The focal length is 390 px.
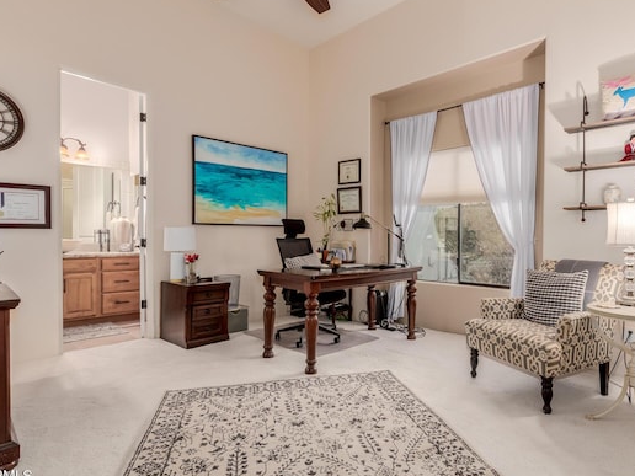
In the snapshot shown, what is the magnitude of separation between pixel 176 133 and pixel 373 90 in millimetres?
2390

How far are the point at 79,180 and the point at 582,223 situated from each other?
231 inches

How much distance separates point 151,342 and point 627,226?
4.14 meters

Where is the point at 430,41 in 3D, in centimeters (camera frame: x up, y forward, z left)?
(217, 425, -124)

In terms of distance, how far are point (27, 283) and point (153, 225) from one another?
3.85ft

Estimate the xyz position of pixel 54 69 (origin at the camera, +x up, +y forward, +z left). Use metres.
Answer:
(1.49, 3.60, 2.31)

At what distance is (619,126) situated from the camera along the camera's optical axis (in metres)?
2.94

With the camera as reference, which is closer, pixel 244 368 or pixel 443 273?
pixel 244 368

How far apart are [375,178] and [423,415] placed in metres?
3.23

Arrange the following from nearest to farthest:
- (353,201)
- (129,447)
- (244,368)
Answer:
1. (129,447)
2. (244,368)
3. (353,201)

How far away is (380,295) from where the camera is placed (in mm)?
4795

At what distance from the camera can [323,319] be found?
5167 mm

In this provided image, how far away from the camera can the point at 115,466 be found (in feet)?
6.15

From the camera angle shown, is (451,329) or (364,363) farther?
(451,329)

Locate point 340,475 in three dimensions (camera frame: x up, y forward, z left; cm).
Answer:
(-106, 175, -10)

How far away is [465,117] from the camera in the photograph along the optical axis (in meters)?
4.21

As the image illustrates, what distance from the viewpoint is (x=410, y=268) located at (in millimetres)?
3970

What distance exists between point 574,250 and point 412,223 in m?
1.85

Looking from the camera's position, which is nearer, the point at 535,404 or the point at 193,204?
the point at 535,404

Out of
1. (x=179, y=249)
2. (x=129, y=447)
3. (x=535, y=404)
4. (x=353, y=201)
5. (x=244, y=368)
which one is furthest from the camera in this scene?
(x=353, y=201)

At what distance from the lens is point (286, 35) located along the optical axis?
5346 millimetres

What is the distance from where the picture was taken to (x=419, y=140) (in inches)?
183

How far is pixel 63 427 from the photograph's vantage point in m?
2.26
